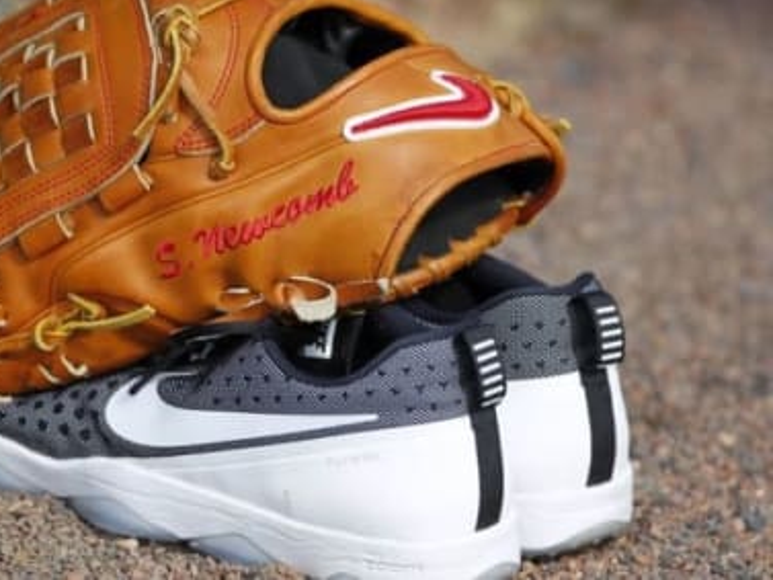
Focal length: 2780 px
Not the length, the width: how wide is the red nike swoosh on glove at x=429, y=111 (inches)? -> 0.9
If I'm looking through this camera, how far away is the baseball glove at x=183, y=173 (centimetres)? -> 113.6
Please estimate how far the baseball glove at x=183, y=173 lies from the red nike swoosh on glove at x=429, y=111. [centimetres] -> 10.3
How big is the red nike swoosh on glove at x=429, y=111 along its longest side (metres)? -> 0.062
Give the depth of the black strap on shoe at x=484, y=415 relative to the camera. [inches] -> 44.2
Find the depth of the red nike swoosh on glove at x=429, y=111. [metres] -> 1.130
